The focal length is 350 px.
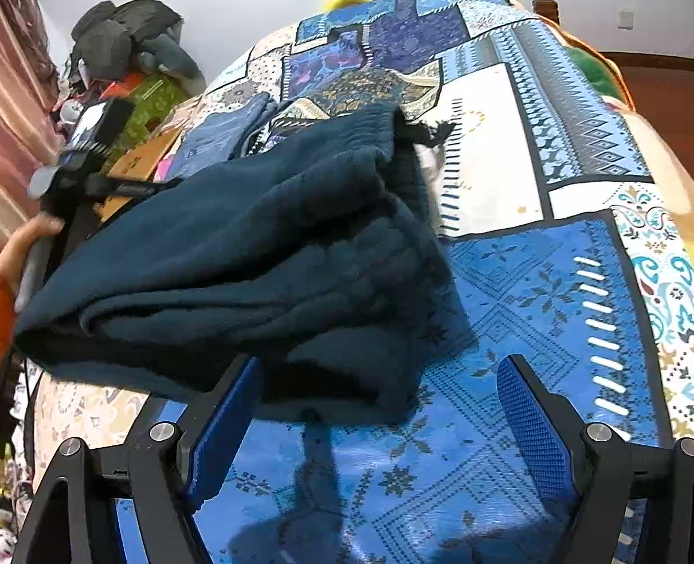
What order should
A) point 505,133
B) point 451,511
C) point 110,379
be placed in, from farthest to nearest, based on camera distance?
1. point 505,133
2. point 110,379
3. point 451,511

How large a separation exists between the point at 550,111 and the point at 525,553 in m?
0.305

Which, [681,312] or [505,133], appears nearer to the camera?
[681,312]

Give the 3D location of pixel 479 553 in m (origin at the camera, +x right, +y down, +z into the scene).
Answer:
(0.041, 0.091, 0.086)

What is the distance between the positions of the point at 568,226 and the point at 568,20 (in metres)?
1.602

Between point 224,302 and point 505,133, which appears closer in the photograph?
point 224,302

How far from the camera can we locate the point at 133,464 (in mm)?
59

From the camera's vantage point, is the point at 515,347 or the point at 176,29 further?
the point at 176,29

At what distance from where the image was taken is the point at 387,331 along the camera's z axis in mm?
129

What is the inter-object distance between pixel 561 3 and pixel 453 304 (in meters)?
1.644

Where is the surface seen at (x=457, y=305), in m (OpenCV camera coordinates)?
(0.056, 0.012, 0.174)

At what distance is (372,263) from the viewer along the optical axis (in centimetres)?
11.9

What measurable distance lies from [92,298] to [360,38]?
69.0 cm

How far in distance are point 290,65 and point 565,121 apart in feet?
2.094

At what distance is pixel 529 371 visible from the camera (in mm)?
93

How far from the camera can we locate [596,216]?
0.166 metres

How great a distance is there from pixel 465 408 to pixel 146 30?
1.854 meters

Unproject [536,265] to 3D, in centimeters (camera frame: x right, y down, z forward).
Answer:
(9.9, -0.8, 16.7)

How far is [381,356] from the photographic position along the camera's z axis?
12.7 centimetres

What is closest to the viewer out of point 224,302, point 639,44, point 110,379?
point 224,302

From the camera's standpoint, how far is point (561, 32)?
0.333 meters

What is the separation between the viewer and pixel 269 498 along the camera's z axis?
0.406 feet

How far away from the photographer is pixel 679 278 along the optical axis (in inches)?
4.64
